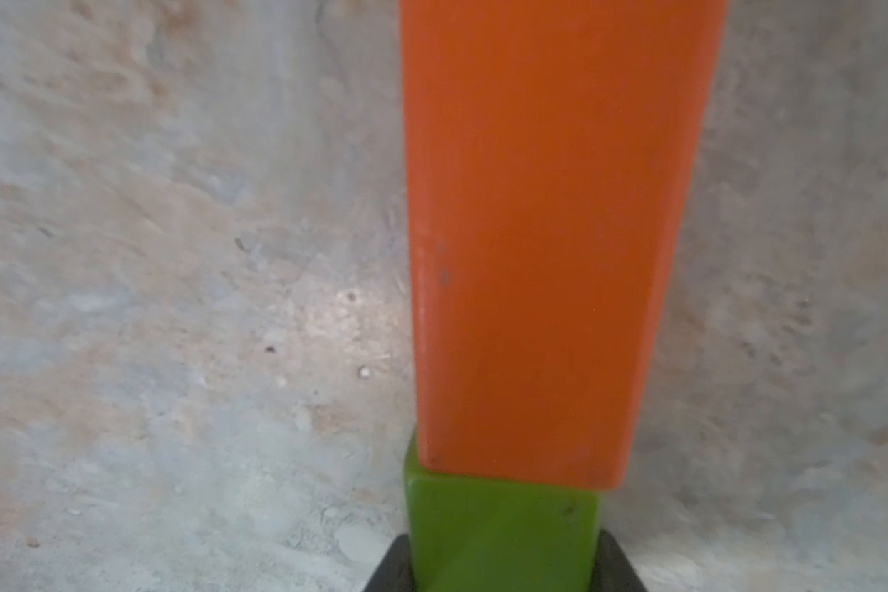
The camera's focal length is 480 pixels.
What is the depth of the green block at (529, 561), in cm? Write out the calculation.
Real size ≈ 2.9 cm
Edge pixels: (412, 561), (593, 561)
Size in the image = 593 - 412 = 181 px
Distance from the camera = focal length * real size / size in the image = 480 * 2.9 / 181 = 7.7 cm
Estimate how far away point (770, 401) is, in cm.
7.9
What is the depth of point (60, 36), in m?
0.063
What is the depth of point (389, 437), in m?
0.089
